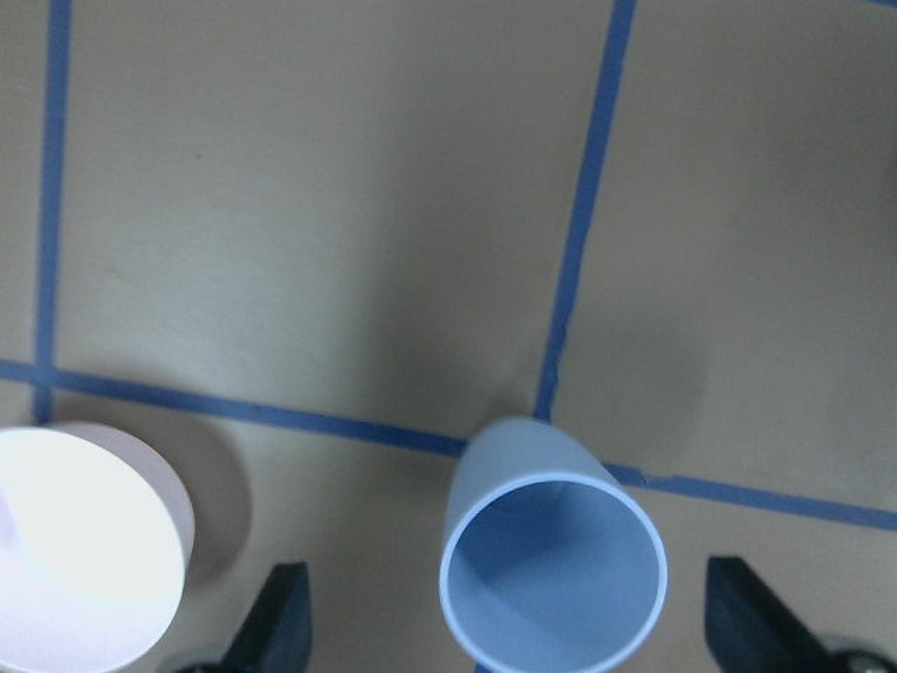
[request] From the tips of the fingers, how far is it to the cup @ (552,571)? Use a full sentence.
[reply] The gap between the jaw tips and the cup @ (552,571) is about 16.3 cm.
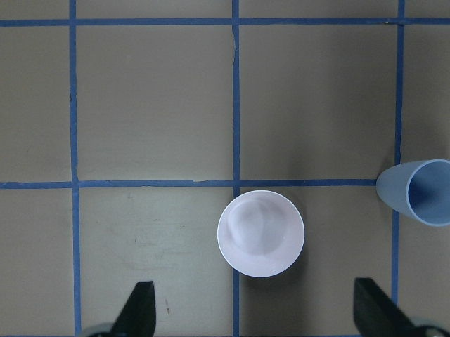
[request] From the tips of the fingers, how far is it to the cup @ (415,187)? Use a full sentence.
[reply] The gap between the jaw tips and the cup @ (415,187) is about 40.5 cm.
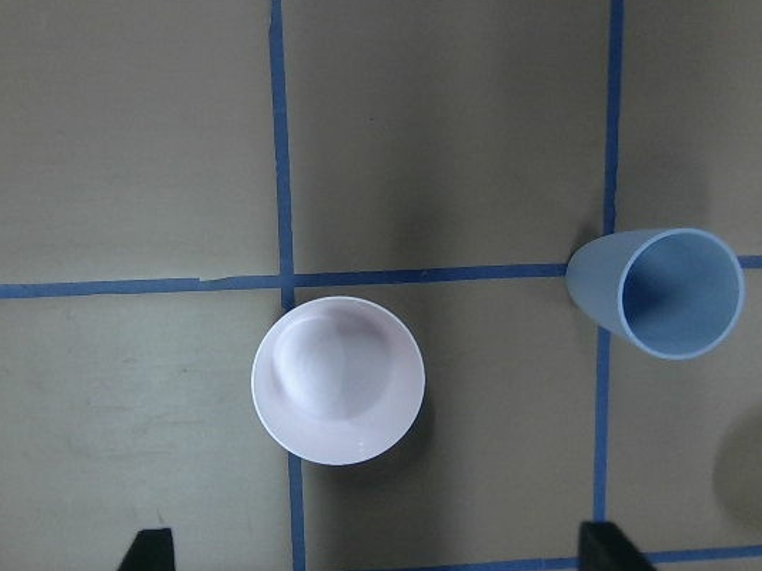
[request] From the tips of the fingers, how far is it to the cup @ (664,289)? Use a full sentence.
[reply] The gap between the jaw tips and the cup @ (664,289) is about 38.5 cm.
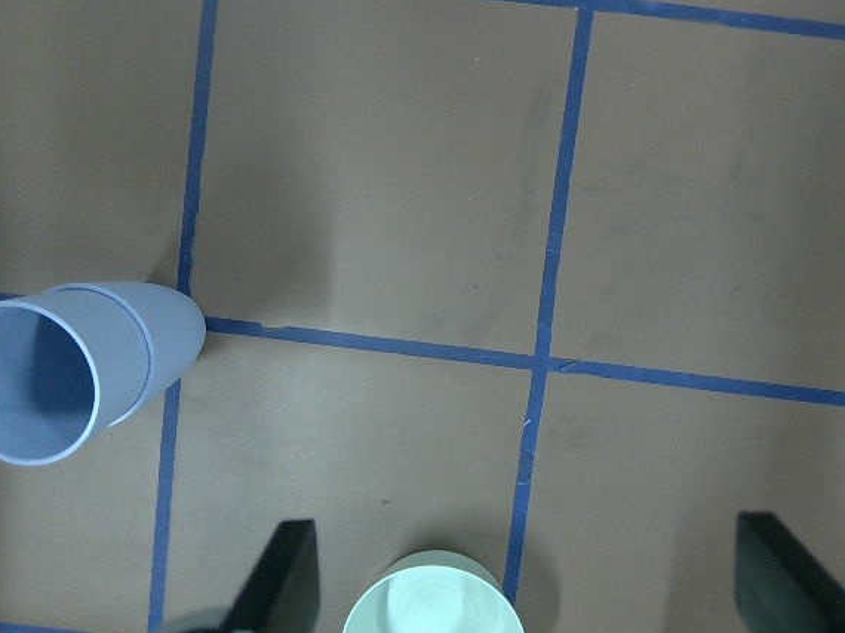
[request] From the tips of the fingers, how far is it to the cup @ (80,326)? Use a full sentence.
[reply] The gap between the jaw tips and the cup @ (80,326) is about 24.9 cm.
